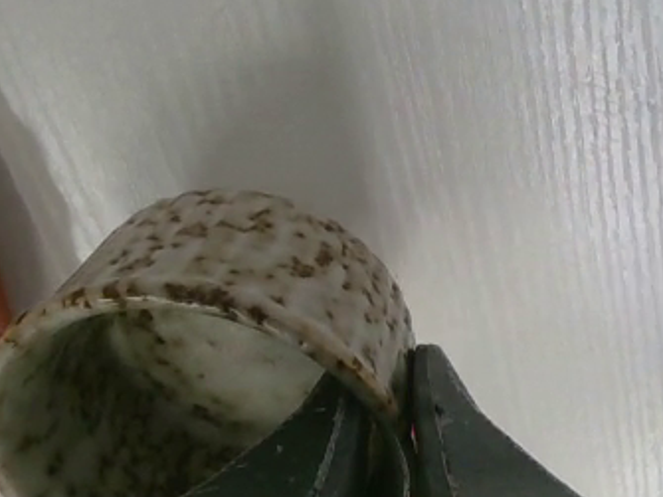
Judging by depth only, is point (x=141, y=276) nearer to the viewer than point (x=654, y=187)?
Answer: yes
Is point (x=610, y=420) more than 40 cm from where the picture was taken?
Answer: no
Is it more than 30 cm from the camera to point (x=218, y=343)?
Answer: no
